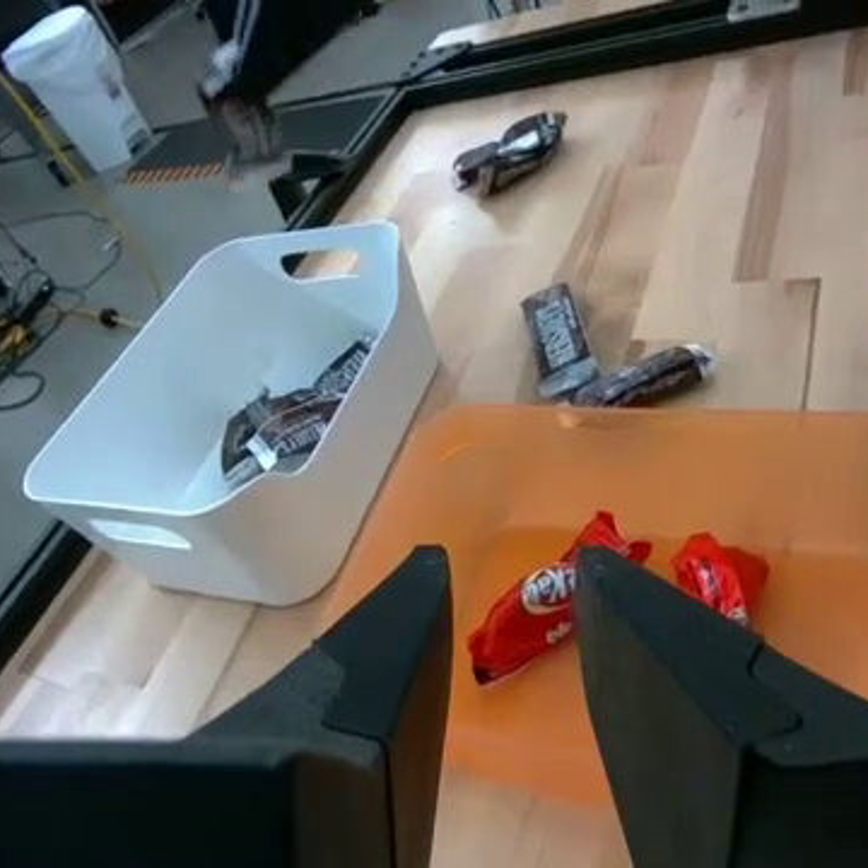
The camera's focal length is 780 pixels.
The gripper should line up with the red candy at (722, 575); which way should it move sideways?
right
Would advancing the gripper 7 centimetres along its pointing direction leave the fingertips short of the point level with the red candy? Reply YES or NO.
YES
